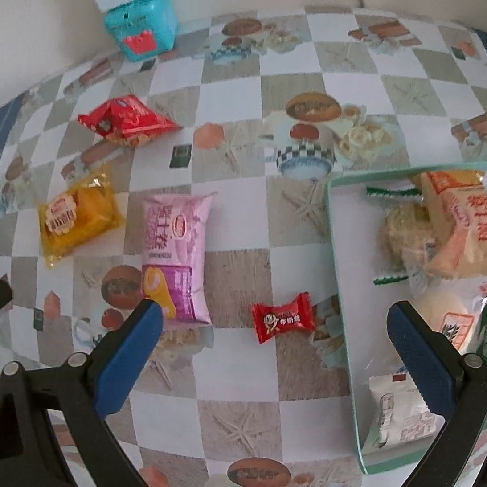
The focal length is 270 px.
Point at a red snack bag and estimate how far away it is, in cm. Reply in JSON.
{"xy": [271, 321], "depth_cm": 18.0}
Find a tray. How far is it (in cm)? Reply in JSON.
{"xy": [355, 214], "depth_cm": 20.8}
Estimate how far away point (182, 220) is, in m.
0.19
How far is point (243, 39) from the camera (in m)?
0.29
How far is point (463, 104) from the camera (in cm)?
23.8
